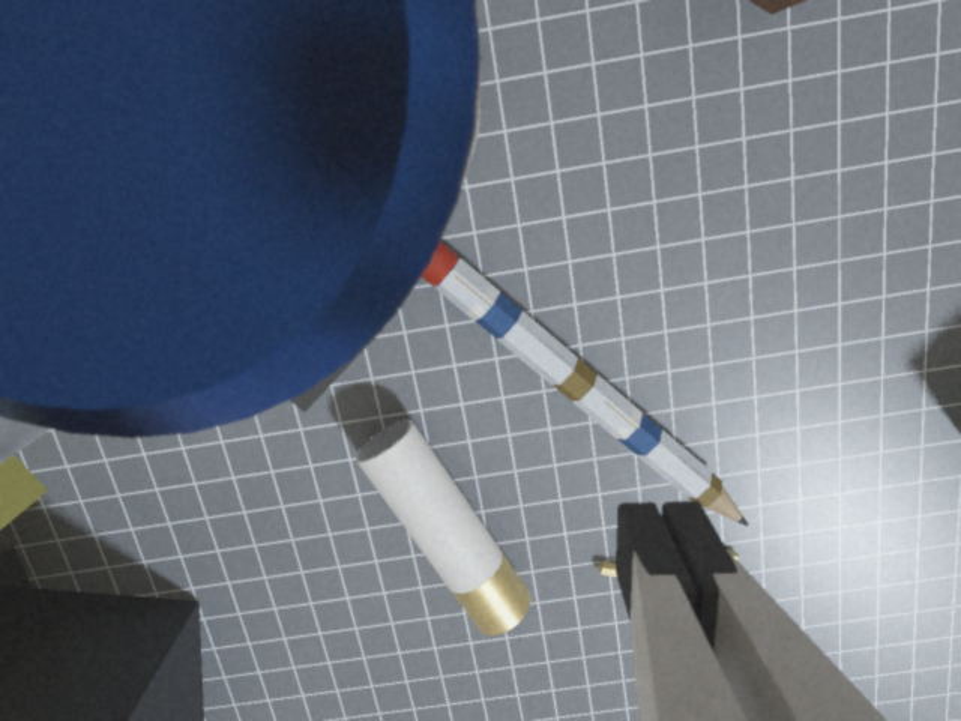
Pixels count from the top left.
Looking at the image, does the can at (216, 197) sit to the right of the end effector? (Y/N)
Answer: N
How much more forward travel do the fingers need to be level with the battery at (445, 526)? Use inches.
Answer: About 2.4 inches.
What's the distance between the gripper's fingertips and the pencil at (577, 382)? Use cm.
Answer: About 7.0 centimetres straight-line.
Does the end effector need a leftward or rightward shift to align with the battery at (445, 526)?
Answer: Should be left.
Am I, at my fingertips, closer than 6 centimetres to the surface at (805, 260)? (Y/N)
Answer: N
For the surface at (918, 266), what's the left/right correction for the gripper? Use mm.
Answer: Looks like 85 millimetres to the right.
